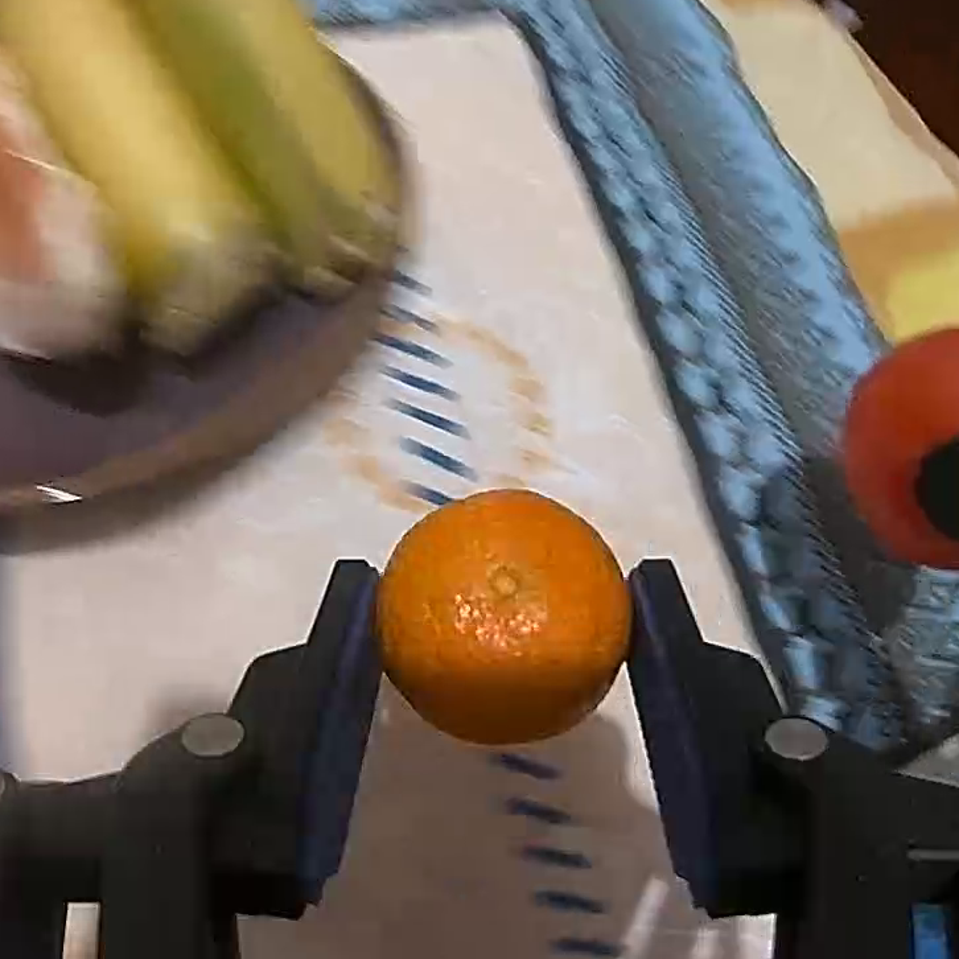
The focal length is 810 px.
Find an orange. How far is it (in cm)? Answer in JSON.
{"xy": [503, 608], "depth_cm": 10.4}
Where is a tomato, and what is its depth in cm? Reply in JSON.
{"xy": [937, 387], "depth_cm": 14.2}
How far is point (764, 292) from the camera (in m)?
0.237
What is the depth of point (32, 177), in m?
0.144
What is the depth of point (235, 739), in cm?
7.5
